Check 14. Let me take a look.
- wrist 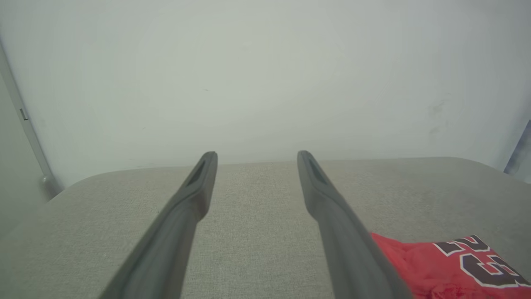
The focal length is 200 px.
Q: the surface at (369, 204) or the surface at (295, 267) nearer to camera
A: surface at (295, 267)
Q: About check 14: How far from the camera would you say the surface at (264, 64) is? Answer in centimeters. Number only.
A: 61.4
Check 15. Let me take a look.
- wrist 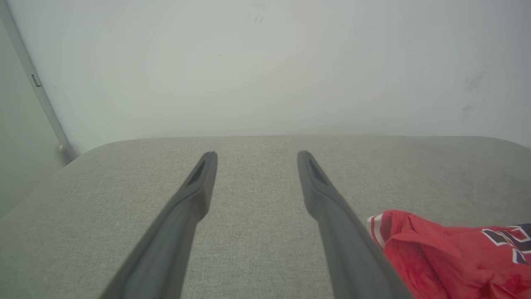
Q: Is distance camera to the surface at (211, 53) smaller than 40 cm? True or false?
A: False
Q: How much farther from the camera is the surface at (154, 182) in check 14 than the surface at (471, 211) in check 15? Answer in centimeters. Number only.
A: 15.8
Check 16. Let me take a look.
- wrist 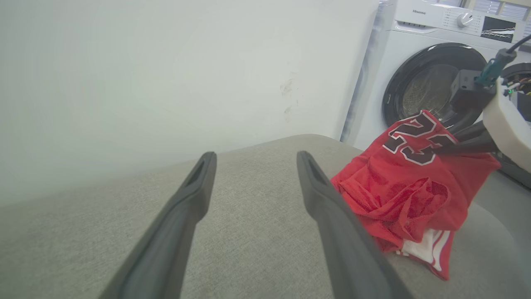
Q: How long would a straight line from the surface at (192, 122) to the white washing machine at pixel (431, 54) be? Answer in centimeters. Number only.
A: 104.9
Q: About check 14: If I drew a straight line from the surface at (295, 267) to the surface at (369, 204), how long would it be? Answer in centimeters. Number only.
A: 18.9
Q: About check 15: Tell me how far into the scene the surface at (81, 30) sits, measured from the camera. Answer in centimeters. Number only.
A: 52.3
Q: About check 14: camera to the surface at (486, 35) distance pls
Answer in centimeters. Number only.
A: 65.5
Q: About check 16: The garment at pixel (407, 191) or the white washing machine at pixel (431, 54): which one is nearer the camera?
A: garment
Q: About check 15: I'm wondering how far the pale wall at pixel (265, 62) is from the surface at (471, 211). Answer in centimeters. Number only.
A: 53.6
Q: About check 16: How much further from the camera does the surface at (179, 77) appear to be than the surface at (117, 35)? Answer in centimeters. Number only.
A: 10.8
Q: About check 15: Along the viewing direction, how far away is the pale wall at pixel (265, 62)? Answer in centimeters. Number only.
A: 58.7
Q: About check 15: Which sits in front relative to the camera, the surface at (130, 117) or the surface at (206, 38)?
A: surface at (206, 38)
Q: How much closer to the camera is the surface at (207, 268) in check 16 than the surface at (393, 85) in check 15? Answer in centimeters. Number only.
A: 43.3
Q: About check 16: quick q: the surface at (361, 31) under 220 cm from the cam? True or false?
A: True
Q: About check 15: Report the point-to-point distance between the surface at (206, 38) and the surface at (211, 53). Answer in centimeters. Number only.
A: 4.1
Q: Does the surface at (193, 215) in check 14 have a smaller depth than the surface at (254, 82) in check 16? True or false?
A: True
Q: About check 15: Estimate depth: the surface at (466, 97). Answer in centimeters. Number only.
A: 66.8
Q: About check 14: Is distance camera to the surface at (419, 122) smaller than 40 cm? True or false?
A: False
